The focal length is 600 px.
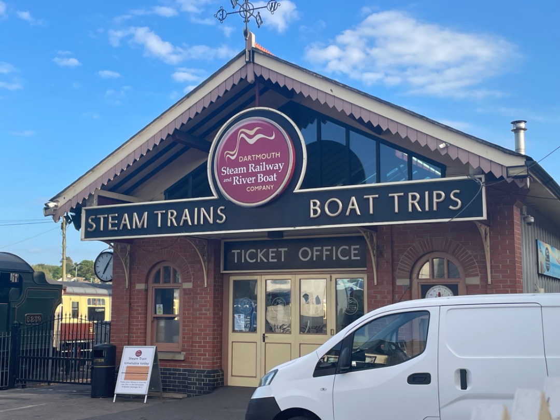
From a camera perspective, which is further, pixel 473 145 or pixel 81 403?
pixel 81 403

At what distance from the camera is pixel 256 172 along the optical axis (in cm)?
1045

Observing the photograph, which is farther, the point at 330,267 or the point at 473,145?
the point at 330,267

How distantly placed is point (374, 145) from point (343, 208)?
1949 mm

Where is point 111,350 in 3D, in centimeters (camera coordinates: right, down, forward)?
(-348, 289, 1245)

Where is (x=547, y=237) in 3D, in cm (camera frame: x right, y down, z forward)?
(595, 61, 1344)

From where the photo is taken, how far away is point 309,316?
12.0 m

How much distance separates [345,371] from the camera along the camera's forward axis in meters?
6.37

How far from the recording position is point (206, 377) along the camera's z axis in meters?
12.2

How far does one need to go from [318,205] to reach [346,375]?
4063mm

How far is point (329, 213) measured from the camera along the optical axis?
990 cm

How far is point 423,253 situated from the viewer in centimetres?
1070

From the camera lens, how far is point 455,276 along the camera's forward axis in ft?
34.6

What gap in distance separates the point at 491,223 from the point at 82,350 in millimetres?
13635

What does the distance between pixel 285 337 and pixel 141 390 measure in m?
2.98

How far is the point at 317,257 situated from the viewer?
39.1ft

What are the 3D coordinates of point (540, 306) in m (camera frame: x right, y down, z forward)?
(2.48, 0.92, 5.77)

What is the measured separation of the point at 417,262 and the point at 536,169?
261cm

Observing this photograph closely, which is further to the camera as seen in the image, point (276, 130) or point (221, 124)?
point (221, 124)

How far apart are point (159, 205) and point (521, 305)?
284 inches

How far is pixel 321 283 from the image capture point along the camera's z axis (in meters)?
12.0
